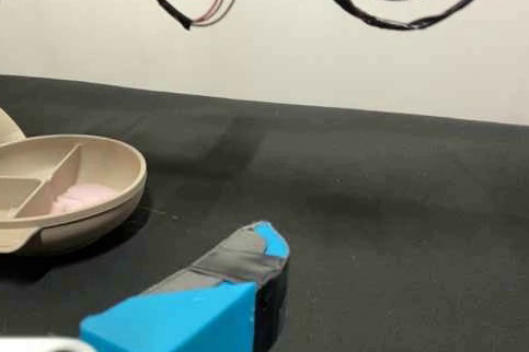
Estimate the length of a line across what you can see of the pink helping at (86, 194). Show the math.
Actual size ≈ 5.2 cm
Opposite edges: (52, 204), (109, 188)
Size in the image = √((109 − 52)² + (204 − 188)²) = 59 px
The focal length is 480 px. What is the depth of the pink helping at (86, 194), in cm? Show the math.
Depth = focal length × actual size ÷ size in the image = 480 × 5.2 ÷ 59 = 42.3 cm
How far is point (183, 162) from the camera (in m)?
0.499
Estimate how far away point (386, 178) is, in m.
0.466
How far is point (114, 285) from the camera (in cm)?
33.8
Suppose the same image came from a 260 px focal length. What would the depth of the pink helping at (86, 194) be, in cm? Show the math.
Depth = focal length × actual size ÷ size in the image = 260 × 5.2 ÷ 59 = 22.9 cm
